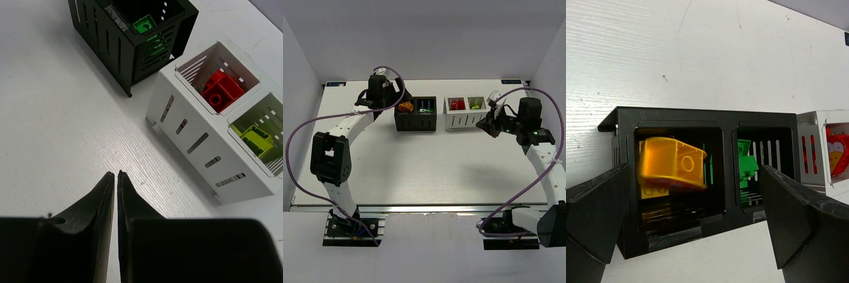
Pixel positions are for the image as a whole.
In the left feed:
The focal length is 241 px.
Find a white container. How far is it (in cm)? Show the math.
Pixel: (188, 131)
Edges: (187, 159), (274, 83)
Size in the image = √((274 − 187)² + (159 − 83)²) = 116 px
True size ≈ 14.8 cm
Depth = focal length × true size / size in the image = 241 × 14.8 / 116 = 30.7 cm
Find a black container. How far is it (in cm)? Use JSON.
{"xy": [108, 43], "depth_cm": 36.2}
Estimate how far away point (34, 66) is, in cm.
43.3
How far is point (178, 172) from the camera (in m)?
0.386
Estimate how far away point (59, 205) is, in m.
0.362
